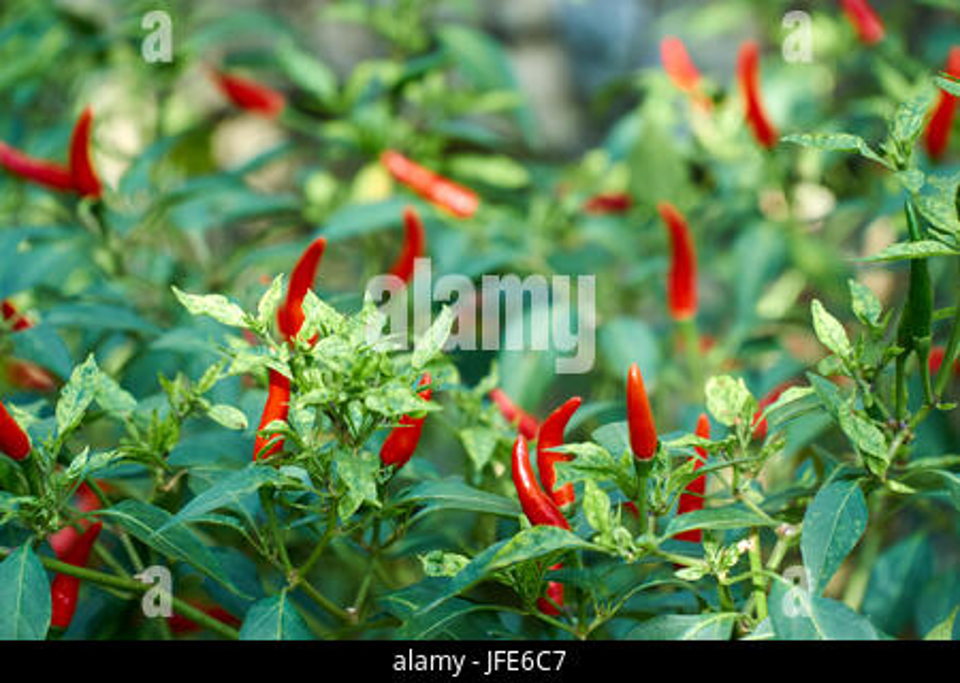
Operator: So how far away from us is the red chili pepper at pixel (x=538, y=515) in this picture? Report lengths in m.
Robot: 0.541 m.
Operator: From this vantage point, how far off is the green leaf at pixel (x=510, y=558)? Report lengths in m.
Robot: 0.502 m.
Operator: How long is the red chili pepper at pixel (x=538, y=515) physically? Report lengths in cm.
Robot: 5.9 cm.
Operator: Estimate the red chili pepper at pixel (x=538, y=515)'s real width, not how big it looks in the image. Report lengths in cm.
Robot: 1.1 cm.
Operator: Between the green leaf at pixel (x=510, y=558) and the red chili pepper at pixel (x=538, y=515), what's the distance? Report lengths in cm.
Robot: 4.1 cm.
